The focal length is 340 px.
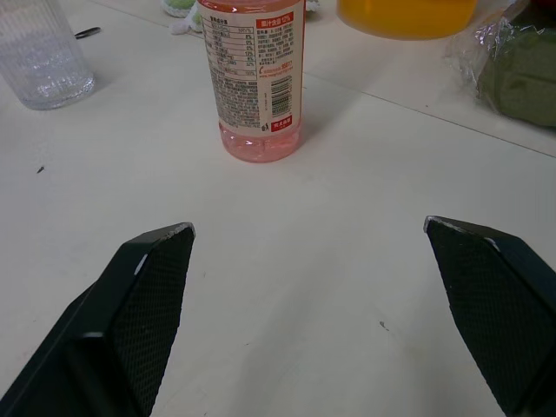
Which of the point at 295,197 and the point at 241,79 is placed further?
the point at 295,197

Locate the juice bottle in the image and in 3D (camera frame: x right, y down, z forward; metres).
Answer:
(253,77), at (-0.014, -0.076, 0.202)

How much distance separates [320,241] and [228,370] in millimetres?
89

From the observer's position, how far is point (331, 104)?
301 millimetres

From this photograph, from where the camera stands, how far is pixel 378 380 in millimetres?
156

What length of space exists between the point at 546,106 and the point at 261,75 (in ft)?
0.716

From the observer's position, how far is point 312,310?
0.597ft

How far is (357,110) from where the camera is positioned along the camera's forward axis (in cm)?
29.5

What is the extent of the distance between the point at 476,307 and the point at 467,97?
11.30 inches

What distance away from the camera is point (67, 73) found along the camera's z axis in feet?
0.978

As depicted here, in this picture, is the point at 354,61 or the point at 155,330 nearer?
the point at 155,330

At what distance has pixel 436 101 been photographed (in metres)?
0.303

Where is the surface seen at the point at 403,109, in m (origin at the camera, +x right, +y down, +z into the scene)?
(0.111, -0.084, 0.296)

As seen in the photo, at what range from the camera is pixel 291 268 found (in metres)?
0.198

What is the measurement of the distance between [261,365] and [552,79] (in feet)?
0.906

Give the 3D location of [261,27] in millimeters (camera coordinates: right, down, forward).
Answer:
(-8, -96, 182)

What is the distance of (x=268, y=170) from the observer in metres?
0.252

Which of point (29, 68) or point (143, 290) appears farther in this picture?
point (29, 68)
